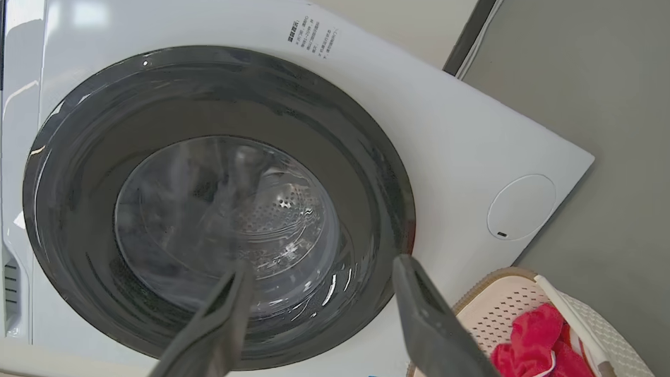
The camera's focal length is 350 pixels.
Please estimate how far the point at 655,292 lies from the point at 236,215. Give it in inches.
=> Straight line: 21.0 in.
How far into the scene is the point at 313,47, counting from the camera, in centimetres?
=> Approximately 38.9 cm.
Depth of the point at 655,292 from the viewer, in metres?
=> Its depth is about 0.405 m.
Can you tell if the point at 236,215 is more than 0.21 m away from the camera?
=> yes
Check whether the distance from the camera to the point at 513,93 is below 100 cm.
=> yes
